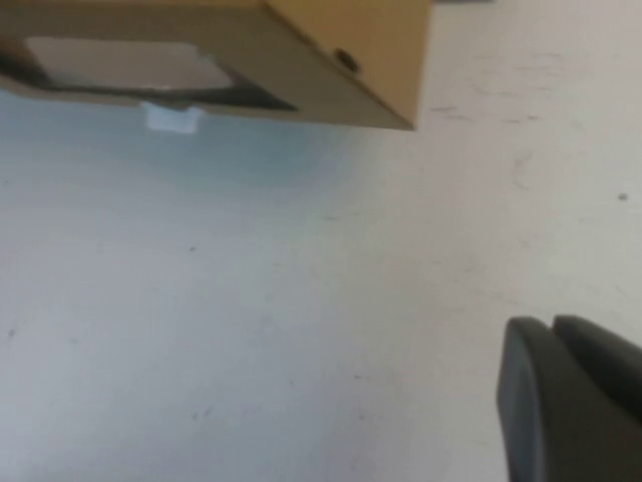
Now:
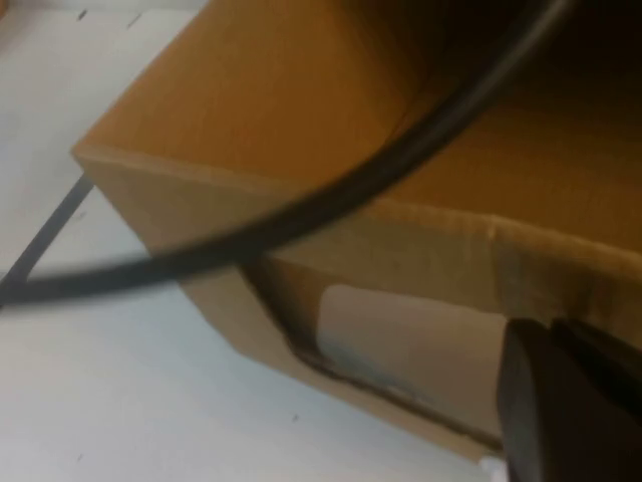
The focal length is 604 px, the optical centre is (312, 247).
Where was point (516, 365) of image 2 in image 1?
on the gripper
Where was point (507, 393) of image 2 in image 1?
on the gripper
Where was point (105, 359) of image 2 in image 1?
out of view
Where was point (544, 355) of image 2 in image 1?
on the gripper
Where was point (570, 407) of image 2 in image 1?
on the gripper
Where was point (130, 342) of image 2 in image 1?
out of view
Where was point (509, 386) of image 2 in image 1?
on the gripper
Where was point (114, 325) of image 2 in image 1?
out of view
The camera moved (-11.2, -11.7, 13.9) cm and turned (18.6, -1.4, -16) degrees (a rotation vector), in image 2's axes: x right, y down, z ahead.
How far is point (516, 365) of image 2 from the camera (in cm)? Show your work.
Same point in image 1: it moves with the camera, so can't triangulate
Depth by eye ≈ 10.4 cm
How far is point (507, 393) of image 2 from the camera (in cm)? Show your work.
Same point in image 1: it moves with the camera, so can't triangulate
Depth by eye ≈ 11.3 cm
